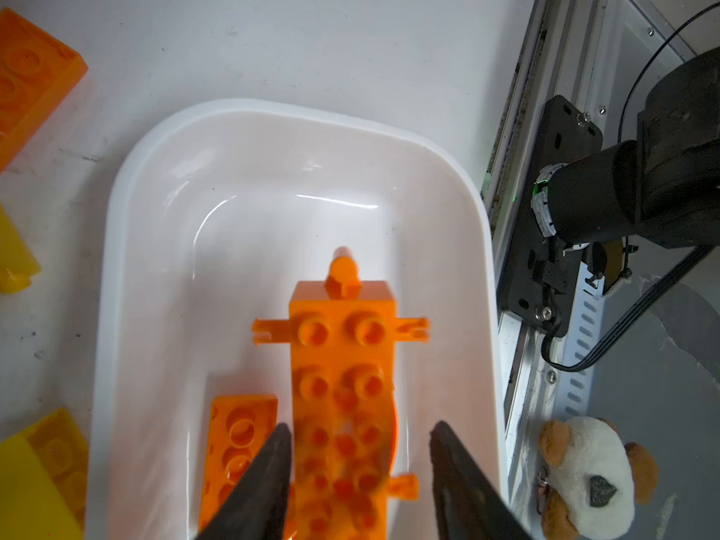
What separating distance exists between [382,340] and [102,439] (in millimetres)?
92

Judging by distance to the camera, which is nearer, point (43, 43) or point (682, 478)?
point (43, 43)

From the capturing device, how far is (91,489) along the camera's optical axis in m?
0.093

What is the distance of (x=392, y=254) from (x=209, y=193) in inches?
4.56

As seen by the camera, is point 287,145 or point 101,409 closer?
point 101,409

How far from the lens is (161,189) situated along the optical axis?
12.3cm

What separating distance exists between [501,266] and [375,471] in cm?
19.8

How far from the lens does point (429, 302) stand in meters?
0.195

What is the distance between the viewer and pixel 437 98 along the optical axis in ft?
0.778

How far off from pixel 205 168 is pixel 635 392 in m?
0.395

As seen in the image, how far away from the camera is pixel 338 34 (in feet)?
0.688

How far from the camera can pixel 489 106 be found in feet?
0.843

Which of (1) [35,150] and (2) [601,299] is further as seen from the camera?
(2) [601,299]

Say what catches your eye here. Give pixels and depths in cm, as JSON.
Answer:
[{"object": "orange spiky bar", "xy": [342, 345], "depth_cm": 8.3}, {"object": "orange plate", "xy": [240, 434], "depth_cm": 15.1}]

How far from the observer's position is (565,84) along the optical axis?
29.6 centimetres

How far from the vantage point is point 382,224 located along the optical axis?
0.676 ft

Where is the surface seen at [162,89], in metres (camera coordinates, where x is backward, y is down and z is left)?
(-0.166, -0.093, 0.109)

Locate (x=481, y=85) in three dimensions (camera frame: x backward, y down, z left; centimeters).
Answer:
(-25.6, -14.7, -10.4)
